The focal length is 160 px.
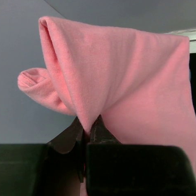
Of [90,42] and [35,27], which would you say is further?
[35,27]

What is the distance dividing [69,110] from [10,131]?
0.762 ft

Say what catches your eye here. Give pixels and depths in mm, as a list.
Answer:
- light pink t-shirt (132, 77): 147 mm

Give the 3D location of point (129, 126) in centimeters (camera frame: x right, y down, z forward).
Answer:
(3.1, 2.8, 15.7)

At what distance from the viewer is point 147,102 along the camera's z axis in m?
0.165

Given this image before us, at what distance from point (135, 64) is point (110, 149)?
0.125 metres

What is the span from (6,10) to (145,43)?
26.7cm

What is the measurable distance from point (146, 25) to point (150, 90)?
289mm

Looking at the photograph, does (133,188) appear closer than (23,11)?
Yes

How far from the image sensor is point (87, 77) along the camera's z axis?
4.64 inches

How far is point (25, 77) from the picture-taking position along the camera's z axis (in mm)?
128

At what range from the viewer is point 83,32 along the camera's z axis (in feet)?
0.425

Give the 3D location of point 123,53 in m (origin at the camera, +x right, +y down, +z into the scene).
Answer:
(0.023, -0.039, 0.142)

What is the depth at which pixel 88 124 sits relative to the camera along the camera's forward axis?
0.364 feet

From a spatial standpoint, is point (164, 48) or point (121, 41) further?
point (164, 48)

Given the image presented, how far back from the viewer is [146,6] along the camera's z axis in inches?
12.87

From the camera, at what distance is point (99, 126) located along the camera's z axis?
0.108 meters

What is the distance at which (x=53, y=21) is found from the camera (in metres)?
0.119
